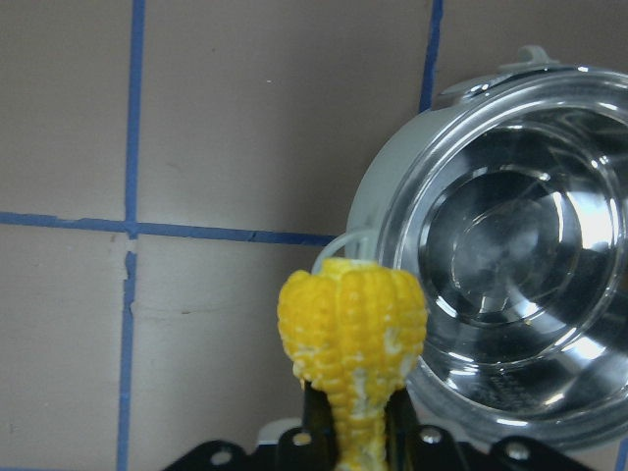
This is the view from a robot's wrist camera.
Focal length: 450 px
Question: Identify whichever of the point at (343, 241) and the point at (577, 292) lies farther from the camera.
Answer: point at (577, 292)

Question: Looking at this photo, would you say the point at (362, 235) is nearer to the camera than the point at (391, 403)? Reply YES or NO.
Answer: NO

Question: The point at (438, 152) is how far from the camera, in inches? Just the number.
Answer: 9.5

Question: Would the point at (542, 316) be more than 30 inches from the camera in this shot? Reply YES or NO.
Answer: NO

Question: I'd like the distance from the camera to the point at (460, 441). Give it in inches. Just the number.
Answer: 4.7

